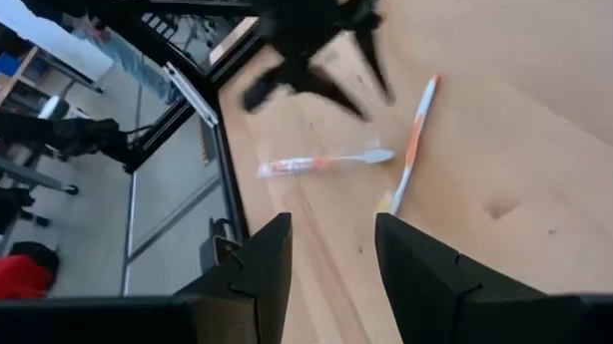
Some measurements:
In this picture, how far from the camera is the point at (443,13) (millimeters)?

398 mm

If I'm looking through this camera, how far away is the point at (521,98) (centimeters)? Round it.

29 cm

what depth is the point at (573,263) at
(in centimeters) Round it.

22 cm

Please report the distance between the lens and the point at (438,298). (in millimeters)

66 mm

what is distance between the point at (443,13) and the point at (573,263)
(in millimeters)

316 mm

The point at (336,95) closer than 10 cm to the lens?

No

